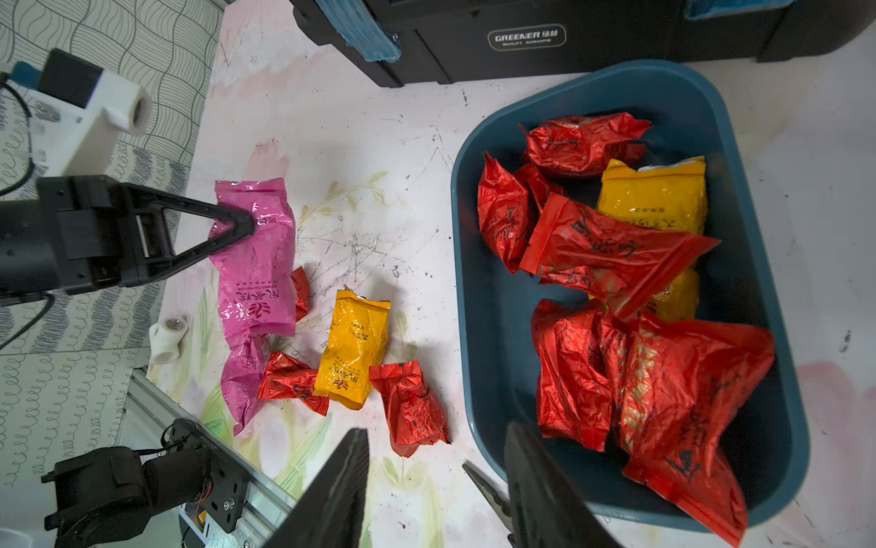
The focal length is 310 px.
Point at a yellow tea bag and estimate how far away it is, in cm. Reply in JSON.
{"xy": [357, 334], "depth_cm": 30.3}
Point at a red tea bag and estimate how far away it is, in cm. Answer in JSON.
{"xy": [412, 406], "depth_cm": 27.5}
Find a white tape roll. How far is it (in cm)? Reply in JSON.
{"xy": [165, 332], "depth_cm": 49.9}
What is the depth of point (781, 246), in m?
0.196
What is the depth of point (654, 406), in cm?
17.0
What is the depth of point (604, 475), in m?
0.193
